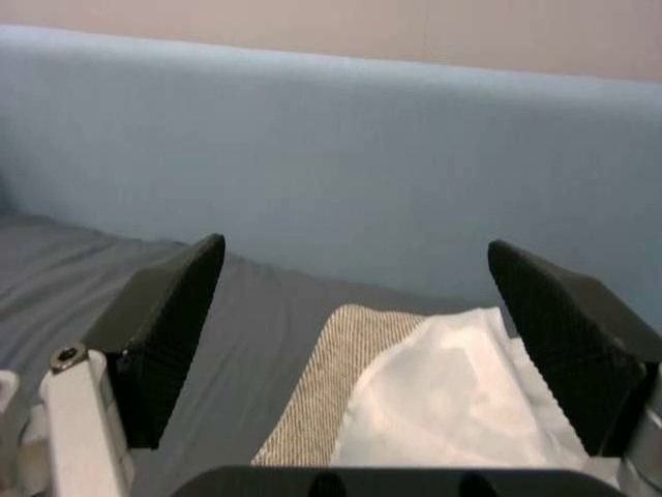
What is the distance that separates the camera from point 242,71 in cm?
73.3

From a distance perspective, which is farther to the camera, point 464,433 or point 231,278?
point 231,278

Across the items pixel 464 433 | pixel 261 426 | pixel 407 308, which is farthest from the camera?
pixel 407 308

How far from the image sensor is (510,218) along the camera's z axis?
70.2 cm

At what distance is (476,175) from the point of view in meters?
0.697

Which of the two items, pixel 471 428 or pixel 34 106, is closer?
pixel 471 428

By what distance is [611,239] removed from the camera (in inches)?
26.72

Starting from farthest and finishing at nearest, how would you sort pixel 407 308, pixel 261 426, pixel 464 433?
pixel 407 308
pixel 261 426
pixel 464 433

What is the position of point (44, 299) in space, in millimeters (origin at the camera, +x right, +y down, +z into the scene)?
(-486, 64, 576)

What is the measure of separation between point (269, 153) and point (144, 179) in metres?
0.316

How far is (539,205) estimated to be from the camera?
689 mm

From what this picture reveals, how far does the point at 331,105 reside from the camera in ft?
2.348

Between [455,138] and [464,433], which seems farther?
[455,138]

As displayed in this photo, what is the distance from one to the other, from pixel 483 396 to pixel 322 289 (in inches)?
15.39

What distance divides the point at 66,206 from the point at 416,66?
88.3 cm

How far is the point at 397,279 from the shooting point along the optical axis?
760mm

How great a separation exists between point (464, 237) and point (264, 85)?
0.498 metres

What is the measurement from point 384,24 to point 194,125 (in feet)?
1.534

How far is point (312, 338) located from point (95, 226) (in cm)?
64.3

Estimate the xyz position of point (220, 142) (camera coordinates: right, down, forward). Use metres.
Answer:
(-0.243, -0.183, 0.763)

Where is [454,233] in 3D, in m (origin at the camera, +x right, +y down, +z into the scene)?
(0.273, -0.027, 0.724)

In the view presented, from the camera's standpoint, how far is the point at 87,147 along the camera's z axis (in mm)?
812

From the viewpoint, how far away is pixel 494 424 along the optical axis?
32.7 centimetres
